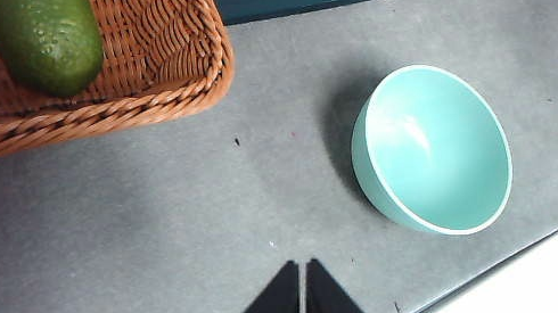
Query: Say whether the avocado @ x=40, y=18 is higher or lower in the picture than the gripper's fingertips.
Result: Higher
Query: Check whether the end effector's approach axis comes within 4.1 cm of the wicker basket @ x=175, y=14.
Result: Nope
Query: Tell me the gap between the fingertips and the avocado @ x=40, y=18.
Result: About 20.8 cm
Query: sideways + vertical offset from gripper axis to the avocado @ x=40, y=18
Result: 13.0 cm to the left and 4.2 cm up
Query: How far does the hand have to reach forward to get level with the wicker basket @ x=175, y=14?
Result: About 21.4 cm
